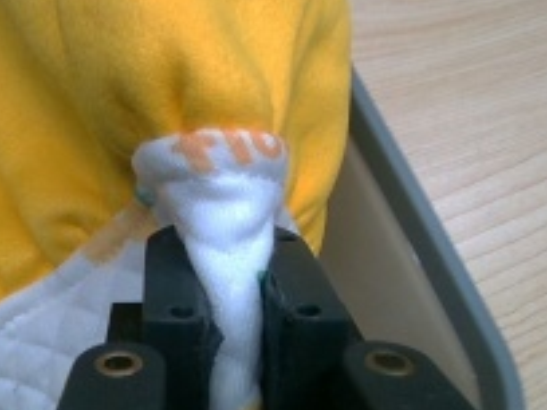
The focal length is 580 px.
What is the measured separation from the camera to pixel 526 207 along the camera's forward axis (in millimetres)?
282

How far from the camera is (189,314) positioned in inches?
3.08

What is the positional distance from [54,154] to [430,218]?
0.10 m

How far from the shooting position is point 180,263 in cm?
8.8

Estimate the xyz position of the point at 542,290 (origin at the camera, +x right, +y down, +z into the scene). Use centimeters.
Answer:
(11.0, 3.7, 26.7)

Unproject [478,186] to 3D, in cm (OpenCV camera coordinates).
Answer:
(8.9, -0.8, 28.1)

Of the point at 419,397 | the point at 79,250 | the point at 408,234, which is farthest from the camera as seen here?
the point at 408,234

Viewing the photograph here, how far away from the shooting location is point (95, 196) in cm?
12.0

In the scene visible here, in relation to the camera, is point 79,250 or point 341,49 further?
point 341,49

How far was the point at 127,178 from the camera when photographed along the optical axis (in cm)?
10.7

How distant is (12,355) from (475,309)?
11.5cm

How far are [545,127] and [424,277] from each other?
0.17m

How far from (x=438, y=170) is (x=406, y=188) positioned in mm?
119

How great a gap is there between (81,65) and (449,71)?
248mm

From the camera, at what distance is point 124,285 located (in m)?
0.11

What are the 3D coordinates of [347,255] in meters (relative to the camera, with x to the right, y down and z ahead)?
(0.023, 0.017, 0.199)

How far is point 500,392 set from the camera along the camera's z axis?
0.15 m

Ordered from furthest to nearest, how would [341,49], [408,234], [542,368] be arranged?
[542,368], [408,234], [341,49]

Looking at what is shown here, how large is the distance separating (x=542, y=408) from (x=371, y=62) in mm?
167

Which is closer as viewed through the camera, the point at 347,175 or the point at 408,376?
the point at 408,376

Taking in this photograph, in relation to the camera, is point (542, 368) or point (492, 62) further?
point (492, 62)

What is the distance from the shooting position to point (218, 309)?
0.08 meters

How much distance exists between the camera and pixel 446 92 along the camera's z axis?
29.8cm
